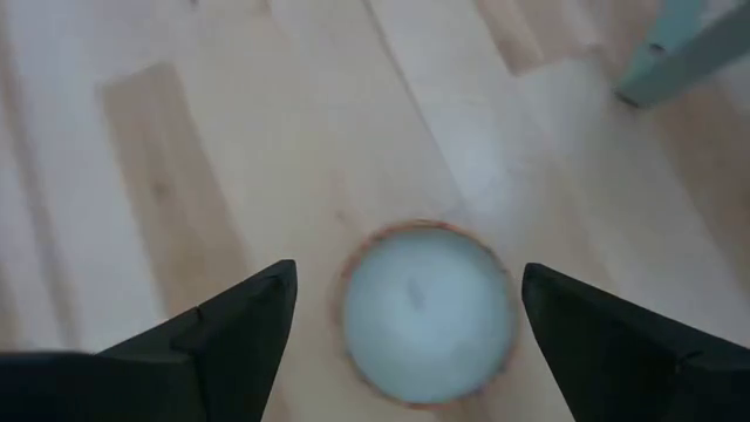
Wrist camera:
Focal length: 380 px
Exercise: find the lateral displacement from the fingertips to the orange-patterned candle. Report lengths in cm. Answer: Right by 0.8 cm.
How much approach distance remains between the fingertips and the orange-patterned candle, in cm? Answer: 1.5 cm.
Looking at this wrist-camera photo, should the end effector go up or down to be pointed right at the orange-patterned candle? Answer: Down.
